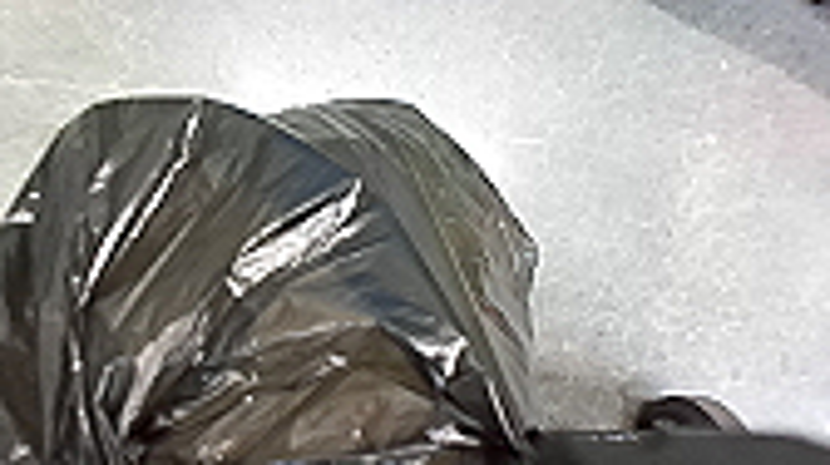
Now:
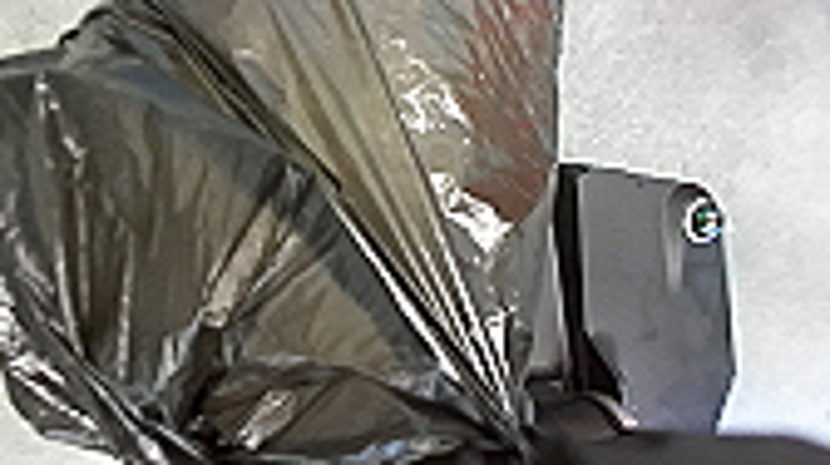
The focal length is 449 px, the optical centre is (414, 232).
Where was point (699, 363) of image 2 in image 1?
out of view
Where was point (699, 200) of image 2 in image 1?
out of view
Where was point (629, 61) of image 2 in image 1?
[725, 237]
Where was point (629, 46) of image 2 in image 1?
[725, 220]
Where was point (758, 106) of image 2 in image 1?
out of view
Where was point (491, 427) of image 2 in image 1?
moved
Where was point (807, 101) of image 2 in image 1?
out of view
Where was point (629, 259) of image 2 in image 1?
out of view
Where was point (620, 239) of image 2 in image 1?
out of view
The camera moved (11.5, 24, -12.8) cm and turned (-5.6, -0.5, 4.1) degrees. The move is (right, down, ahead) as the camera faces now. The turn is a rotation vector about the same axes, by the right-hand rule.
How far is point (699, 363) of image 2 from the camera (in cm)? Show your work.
Same point in image 1: out of view, so can't triangulate
Estimated depth: about 55.3 cm
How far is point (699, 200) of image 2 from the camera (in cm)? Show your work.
Same point in image 1: out of view, so can't triangulate
Estimated depth: about 56.1 cm
